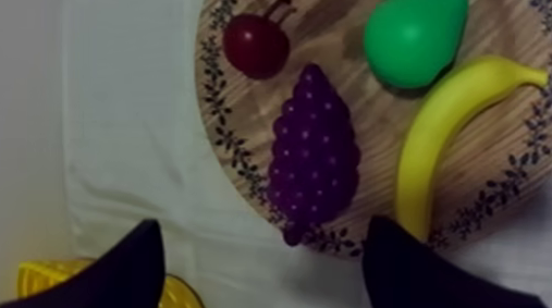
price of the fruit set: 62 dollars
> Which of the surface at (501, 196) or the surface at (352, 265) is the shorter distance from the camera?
The surface at (501, 196).
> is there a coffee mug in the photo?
no, there's no coffee mug in view.
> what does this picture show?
a gripper's dark fingers reach over a white cloth toward a round wooden board holding toy-looking fruit, with a yellow object in the bottom left corner.
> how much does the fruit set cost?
the fruit set costs 62 dollars.
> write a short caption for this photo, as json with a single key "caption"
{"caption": "colorful fruit on a patterned wooden board, seen from above"}
